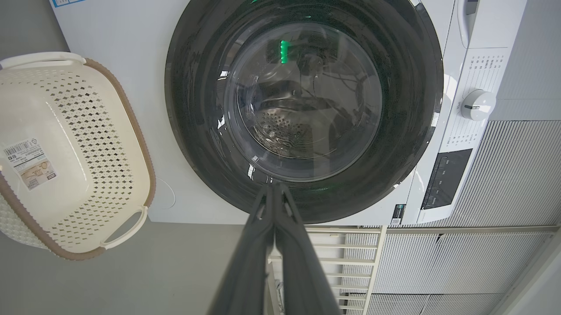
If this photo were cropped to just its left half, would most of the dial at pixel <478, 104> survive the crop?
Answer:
no
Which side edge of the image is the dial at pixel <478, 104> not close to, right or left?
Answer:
left
